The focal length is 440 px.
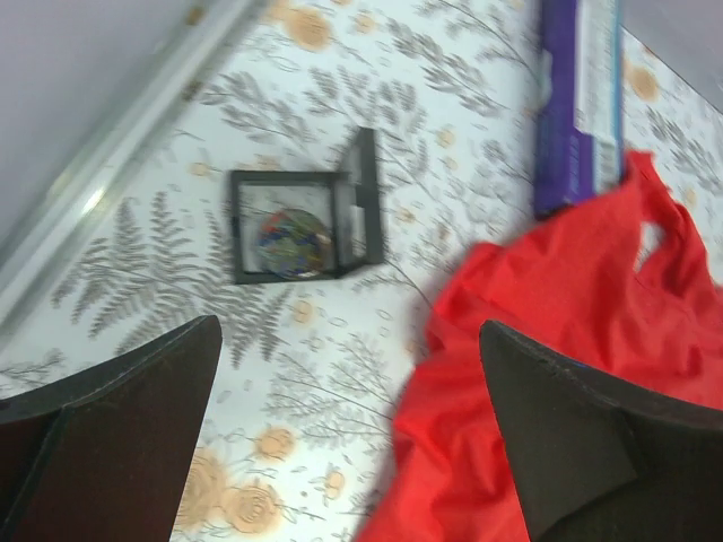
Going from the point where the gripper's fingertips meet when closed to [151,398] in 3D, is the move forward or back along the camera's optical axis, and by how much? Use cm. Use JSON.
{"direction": "back", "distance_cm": 4.8}

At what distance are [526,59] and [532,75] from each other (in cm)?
1.3

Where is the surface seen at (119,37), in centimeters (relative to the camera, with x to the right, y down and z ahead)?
(-13.0, -13.2, 24.4)

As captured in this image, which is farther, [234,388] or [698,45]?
[698,45]

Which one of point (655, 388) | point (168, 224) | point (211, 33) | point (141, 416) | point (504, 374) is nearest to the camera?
point (141, 416)

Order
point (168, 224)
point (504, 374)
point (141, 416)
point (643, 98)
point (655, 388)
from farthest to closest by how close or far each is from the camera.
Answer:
point (643, 98) > point (655, 388) > point (168, 224) > point (504, 374) > point (141, 416)

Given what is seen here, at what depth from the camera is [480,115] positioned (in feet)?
1.080

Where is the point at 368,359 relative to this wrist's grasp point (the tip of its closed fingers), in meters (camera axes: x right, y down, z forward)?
(0.012, 0.037, 0.138)

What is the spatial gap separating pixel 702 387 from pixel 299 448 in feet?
1.008

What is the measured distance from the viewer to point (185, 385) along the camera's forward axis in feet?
0.397

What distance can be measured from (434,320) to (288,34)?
0.212m

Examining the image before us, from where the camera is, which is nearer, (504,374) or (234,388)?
(504,374)

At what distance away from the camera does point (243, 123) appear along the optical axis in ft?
0.919

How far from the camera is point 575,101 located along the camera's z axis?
30.4cm

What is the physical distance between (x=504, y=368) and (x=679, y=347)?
297 mm

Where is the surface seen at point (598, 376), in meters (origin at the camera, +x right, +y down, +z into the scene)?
(0.053, 0.022, 0.094)

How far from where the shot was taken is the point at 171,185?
0.265 meters

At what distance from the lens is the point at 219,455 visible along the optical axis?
0.257 meters

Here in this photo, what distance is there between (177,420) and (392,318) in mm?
193

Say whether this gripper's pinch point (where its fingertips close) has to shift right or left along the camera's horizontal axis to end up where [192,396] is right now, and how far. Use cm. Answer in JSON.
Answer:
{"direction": "left", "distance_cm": 4.4}

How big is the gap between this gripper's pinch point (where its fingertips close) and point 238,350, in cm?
13.7

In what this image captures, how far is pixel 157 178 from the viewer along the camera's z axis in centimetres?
26.3

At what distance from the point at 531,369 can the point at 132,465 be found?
0.304ft

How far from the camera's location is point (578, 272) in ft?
1.049

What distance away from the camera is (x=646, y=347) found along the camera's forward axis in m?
0.328

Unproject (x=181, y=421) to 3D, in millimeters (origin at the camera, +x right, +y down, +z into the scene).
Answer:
(-46, 39, 119)

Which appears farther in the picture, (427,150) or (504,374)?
(427,150)
